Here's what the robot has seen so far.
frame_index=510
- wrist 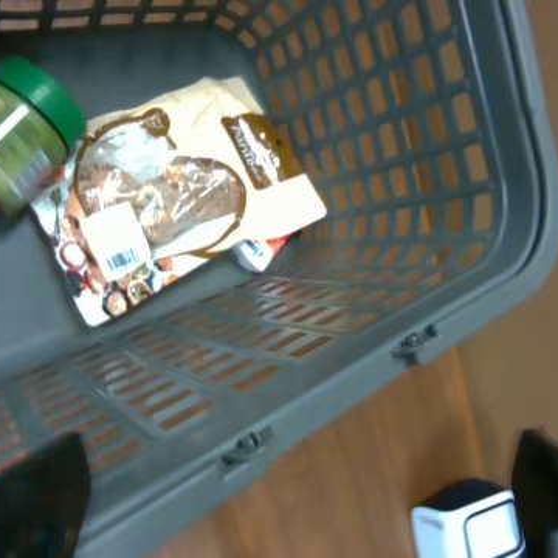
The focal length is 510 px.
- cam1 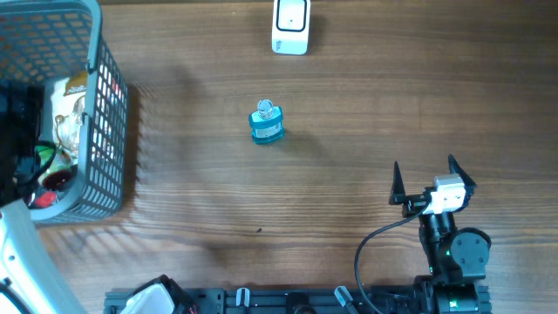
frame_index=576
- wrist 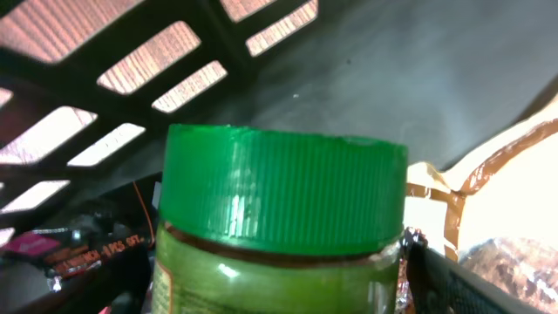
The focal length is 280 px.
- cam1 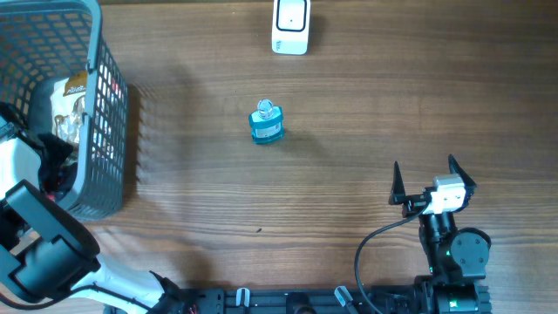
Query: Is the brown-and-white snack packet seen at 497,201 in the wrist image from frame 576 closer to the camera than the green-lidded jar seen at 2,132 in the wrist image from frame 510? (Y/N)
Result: Y
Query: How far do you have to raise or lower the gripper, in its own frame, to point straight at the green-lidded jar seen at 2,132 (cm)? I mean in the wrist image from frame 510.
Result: up 1.9 cm
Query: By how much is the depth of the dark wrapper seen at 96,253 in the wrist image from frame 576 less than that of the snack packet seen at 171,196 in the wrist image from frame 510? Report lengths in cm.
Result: 28.4 cm
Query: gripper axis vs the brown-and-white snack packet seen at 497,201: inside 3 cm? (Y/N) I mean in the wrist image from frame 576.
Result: N
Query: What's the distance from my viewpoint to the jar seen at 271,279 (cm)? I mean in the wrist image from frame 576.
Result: approximately 5.9 cm
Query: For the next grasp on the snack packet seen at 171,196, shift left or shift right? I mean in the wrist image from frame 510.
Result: left
